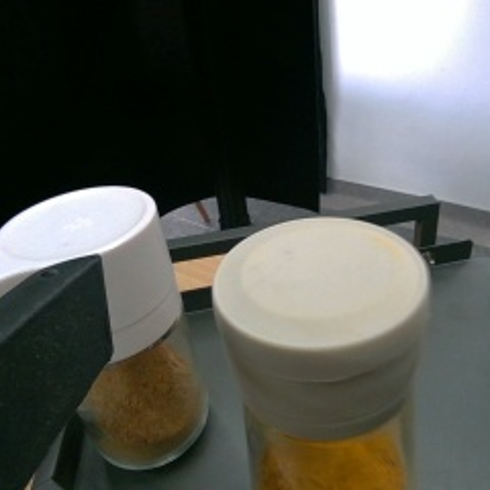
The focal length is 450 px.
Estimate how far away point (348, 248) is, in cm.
11.8
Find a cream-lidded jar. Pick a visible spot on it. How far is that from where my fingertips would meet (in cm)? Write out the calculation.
Where the fingertips would meet: pixel (320, 279), depth: about 11.2 cm
Cream-lidded jar: pixel (321, 307), depth: about 9.9 cm
Forward = object depth - fingertip depth = 9.9 - 11.2 = -1.3 cm
Right of the fingertips: about -0.1 cm
Down from the fingertips: about 0.5 cm
Distance = sqrt(forward^2 + right^2 + down^2) = sqrt((-1.3)^2 + (-0.1)^2 + 0.5^2) = 1.4 cm
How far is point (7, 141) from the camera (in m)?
1.031
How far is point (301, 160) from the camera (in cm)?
152.9
